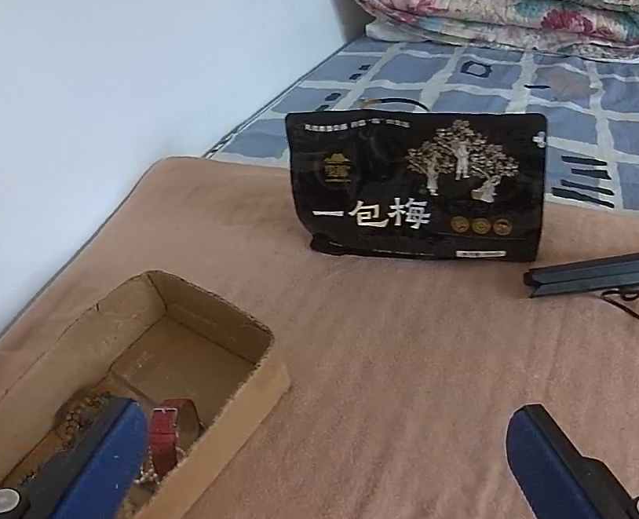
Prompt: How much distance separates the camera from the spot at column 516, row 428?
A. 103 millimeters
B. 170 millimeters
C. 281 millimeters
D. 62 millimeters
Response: A

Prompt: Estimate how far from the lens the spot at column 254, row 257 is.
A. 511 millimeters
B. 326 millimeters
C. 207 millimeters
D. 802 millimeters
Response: A

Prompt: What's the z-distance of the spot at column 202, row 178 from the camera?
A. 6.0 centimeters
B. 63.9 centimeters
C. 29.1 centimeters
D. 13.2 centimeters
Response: B

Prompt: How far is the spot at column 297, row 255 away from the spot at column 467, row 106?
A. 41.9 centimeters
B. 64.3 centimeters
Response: A

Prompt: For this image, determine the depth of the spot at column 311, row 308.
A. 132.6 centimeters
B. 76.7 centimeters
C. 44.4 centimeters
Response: C

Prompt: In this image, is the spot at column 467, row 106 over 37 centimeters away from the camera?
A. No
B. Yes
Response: B

